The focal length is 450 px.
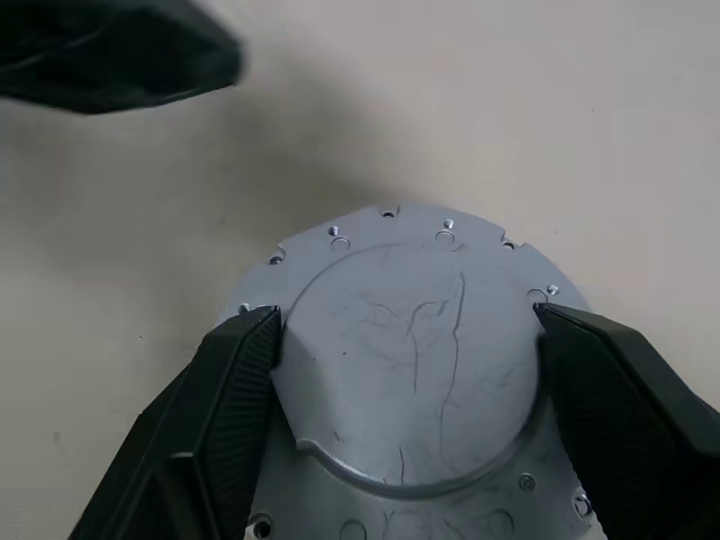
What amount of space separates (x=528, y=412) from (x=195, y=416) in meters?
0.061

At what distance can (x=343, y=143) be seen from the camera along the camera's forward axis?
171mm

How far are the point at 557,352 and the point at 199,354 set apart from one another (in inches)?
2.60

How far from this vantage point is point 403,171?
0.167 m

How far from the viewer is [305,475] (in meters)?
0.081

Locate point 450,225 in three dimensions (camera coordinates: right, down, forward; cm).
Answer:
(2.4, -1.1, 11.1)

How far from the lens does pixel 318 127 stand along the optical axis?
173 mm

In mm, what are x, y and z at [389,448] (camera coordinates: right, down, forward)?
(6, 32, 81)

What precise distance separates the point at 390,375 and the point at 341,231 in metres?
0.039

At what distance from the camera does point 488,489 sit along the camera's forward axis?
79 millimetres

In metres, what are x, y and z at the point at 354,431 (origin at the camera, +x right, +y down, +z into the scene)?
(0.000, 0.030, 0.082)

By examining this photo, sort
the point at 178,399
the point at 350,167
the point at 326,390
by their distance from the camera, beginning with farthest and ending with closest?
the point at 350,167 → the point at 326,390 → the point at 178,399

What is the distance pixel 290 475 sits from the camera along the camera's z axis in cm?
8.1

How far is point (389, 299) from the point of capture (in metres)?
0.097

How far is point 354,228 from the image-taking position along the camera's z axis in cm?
11.0

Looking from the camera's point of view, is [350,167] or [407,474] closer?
[407,474]

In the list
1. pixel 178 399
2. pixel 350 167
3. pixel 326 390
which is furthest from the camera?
pixel 350 167

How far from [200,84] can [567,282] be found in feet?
0.298

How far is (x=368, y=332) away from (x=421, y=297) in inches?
0.56

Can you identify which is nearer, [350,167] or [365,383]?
[365,383]

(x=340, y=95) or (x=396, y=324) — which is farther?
(x=340, y=95)

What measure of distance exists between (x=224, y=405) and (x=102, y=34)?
0.063 meters

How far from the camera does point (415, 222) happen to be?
0.365 feet
